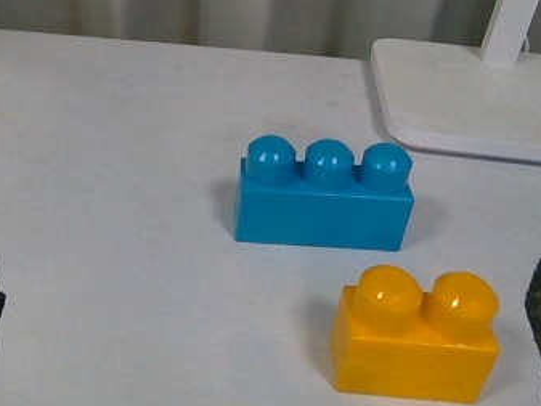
Operator: If the blue brick located at [323, 199] and the yellow block located at [406, 342] swapped places, would the blue brick located at [323, 199] end up farther right in the picture? Answer in JSON.
Robot: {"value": "yes"}
Operator: In a coordinate system for this image where y increases upward, would the blue brick located at [323, 199] get a higher y value than the yellow block located at [406, 342]? Answer in JSON.
Robot: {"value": "yes"}
Operator: To keep the blue brick located at [323, 199] from colliding with the yellow block located at [406, 342], which sideways direction in the image should it not be moved, right or left? Answer in JSON.
Robot: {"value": "right"}
